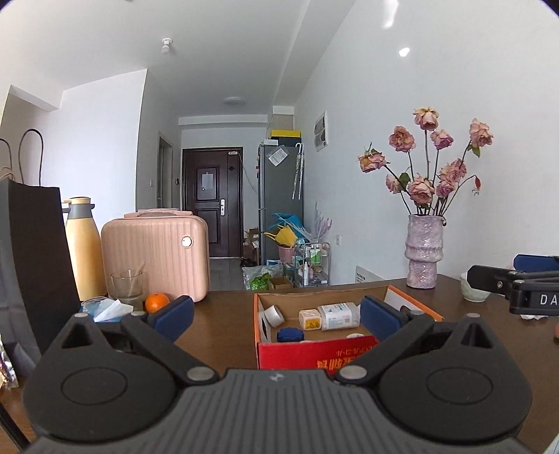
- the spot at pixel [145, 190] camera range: 282 centimetres
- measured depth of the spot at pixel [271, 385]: 5 centimetres
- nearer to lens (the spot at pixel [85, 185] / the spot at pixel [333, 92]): the spot at pixel [333, 92]
